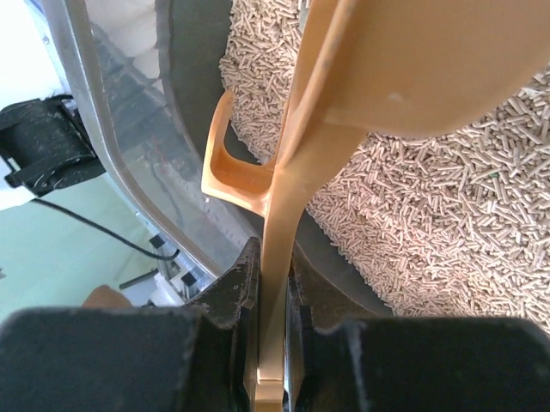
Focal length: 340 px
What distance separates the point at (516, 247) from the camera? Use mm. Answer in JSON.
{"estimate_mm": 136}
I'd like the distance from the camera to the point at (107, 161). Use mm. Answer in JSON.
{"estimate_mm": 156}
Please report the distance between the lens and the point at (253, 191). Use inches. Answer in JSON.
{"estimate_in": 4.0}
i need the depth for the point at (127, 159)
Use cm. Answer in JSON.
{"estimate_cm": 16.1}
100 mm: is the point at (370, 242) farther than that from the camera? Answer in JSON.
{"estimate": true}
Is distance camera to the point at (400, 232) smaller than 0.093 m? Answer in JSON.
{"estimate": false}
